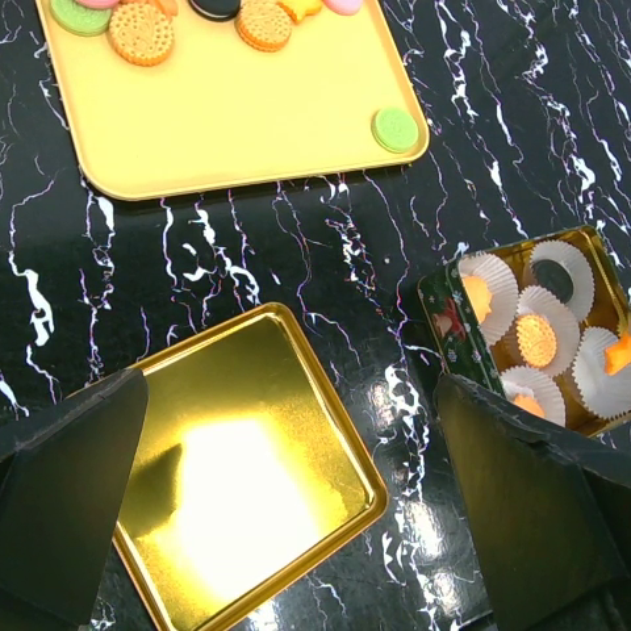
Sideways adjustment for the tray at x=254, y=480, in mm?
29mm to the left
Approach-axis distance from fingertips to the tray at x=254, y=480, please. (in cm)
6.3cm
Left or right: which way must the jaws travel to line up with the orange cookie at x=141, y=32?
left
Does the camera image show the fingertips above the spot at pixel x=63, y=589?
yes
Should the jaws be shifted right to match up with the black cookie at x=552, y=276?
yes
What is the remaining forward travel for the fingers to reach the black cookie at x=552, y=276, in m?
0.255m
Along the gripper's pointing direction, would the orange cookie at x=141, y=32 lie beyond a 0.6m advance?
no
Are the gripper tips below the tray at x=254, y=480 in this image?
no
